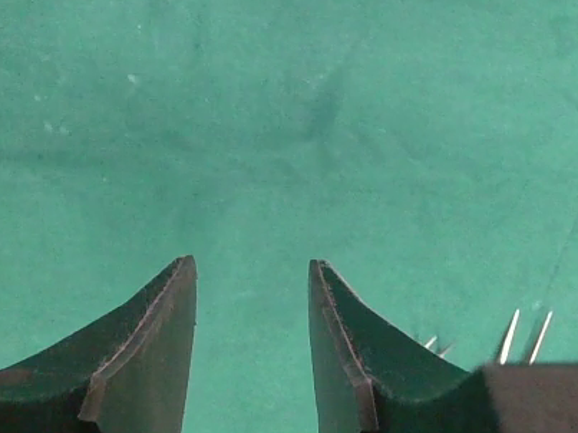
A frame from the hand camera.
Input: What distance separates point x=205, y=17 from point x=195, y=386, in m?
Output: About 0.147m, straight-line.
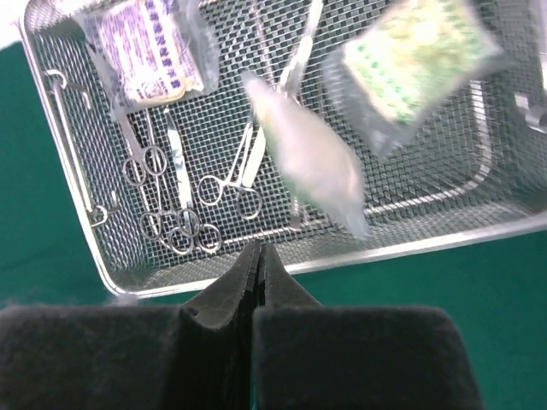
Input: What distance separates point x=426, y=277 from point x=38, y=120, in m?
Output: About 0.407m, straight-line.
